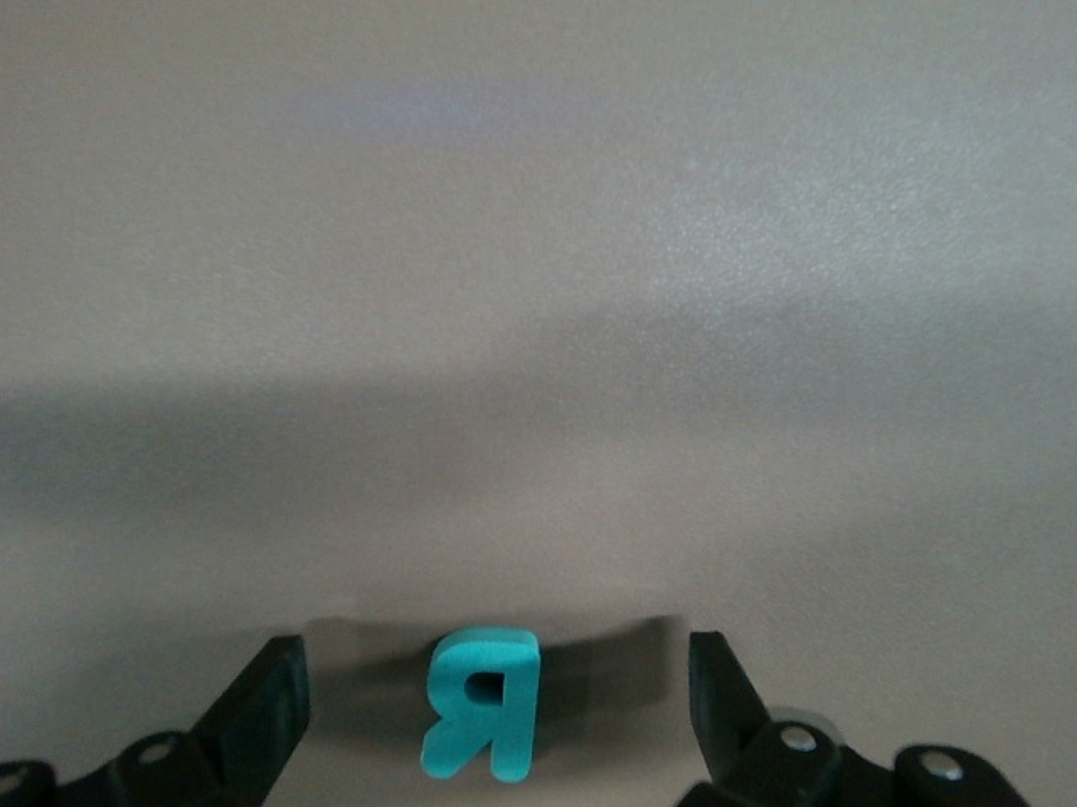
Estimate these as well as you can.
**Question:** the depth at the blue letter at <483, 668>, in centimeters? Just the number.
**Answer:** 14.5

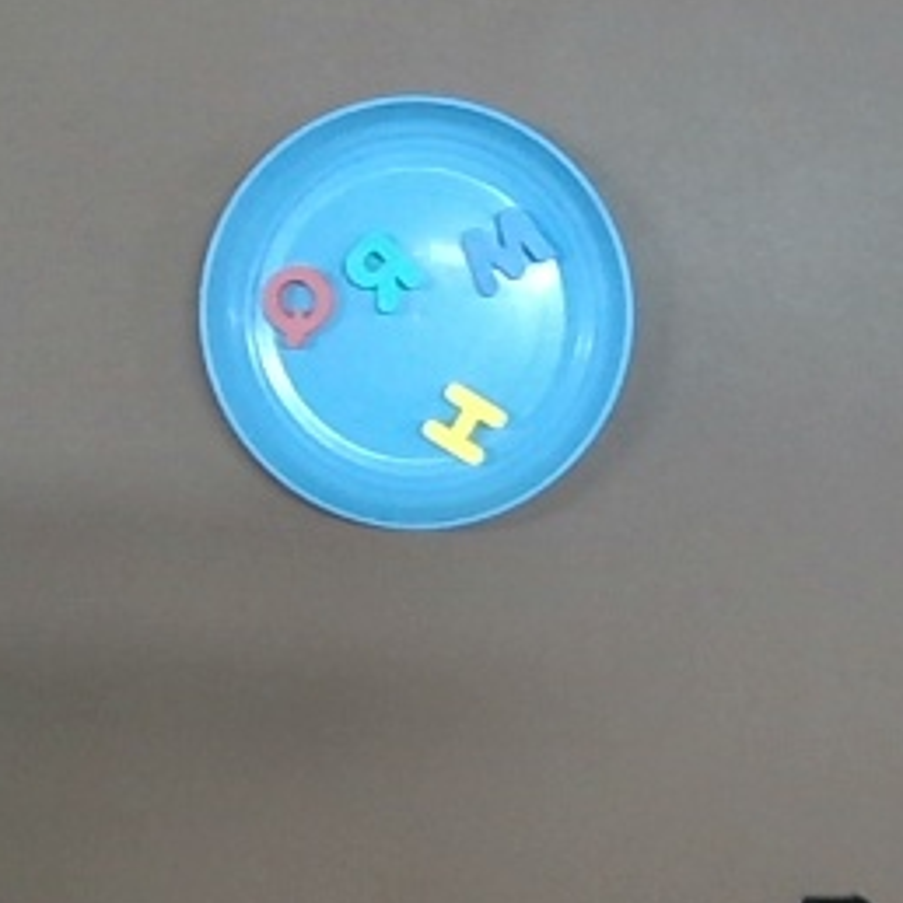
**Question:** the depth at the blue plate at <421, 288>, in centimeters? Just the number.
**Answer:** 63.2

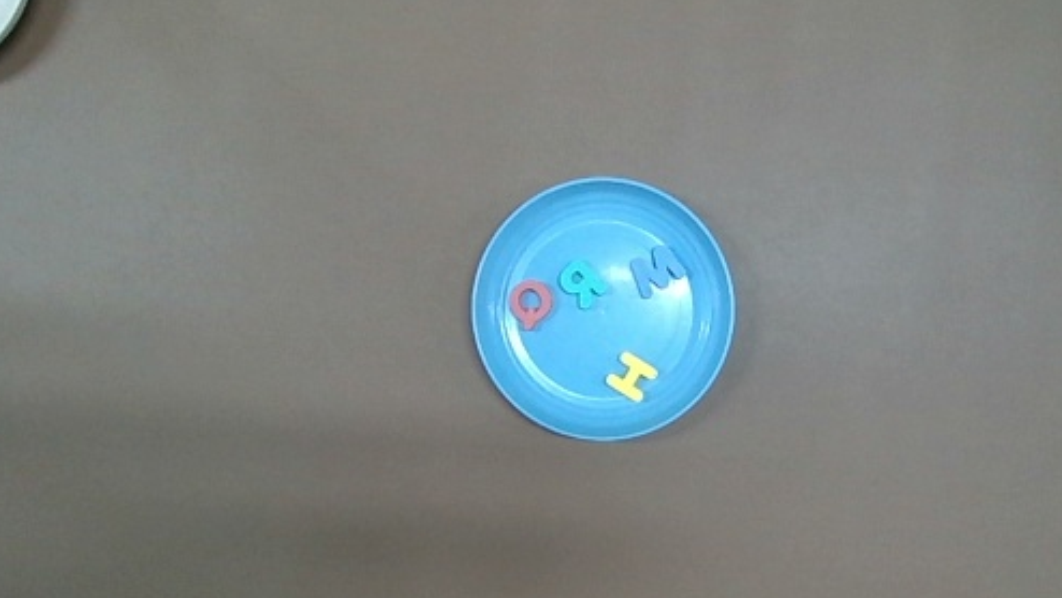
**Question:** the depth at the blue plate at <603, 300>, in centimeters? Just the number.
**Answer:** 63.9

